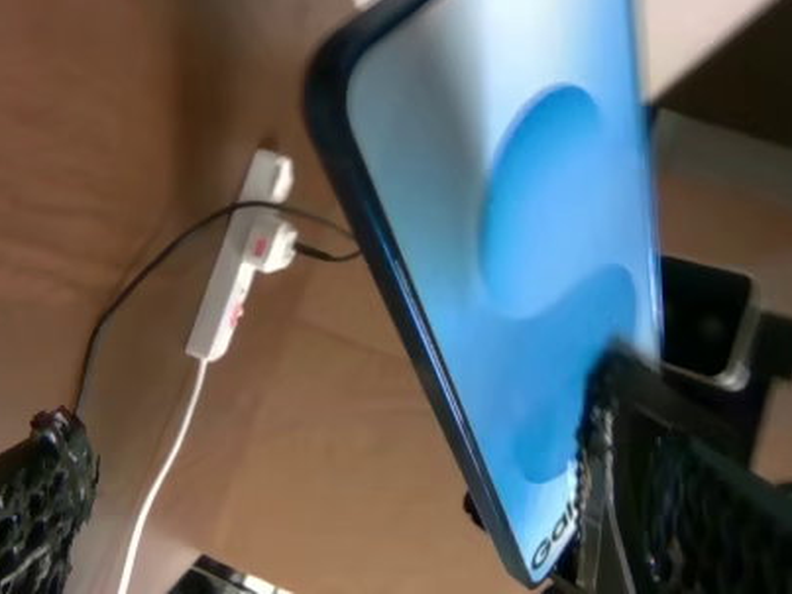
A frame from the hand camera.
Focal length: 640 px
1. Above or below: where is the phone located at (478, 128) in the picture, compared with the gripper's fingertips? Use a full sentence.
In the picture, the phone located at (478, 128) is above the gripper's fingertips.
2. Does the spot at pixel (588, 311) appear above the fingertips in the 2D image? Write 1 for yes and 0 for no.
1.
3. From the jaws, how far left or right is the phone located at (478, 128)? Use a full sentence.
Seen from the wrist camera, the phone located at (478, 128) is offset from the fingertips by 17 millimeters to the right.
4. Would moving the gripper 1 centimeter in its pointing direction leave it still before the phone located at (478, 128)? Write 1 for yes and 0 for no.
1
